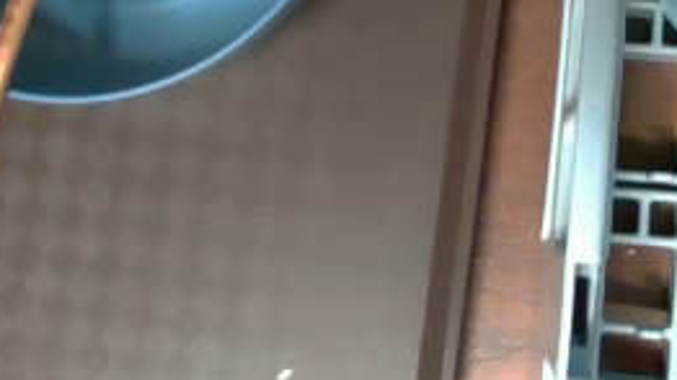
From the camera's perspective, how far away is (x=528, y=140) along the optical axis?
303 millimetres

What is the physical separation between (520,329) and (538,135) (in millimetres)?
72

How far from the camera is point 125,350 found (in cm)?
33.8

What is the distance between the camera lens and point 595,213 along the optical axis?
0.203 meters

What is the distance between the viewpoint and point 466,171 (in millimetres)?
304

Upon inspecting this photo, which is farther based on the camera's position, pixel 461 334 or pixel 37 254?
pixel 37 254

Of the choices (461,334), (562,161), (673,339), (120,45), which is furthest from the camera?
(120,45)

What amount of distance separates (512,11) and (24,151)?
0.199m

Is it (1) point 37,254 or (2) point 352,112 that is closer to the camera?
(2) point 352,112

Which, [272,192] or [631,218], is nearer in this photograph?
[631,218]

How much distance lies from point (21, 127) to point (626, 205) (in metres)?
0.236

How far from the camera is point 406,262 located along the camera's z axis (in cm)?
31.2

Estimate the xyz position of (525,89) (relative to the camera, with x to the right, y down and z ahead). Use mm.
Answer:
(70, -37, 303)

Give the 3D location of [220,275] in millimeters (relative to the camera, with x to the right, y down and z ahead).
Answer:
(-43, 32, 329)

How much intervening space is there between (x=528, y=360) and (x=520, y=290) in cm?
2.6

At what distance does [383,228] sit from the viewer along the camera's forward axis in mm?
315

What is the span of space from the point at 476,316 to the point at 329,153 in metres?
0.082

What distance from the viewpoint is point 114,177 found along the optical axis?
0.341m

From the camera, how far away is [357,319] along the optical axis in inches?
12.44

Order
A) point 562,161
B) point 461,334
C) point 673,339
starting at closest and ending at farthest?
1. point 562,161
2. point 673,339
3. point 461,334

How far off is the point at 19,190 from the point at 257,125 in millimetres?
100

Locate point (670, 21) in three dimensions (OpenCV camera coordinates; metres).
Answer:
(0.116, -0.059, 0.279)

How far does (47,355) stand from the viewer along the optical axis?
1.133 ft
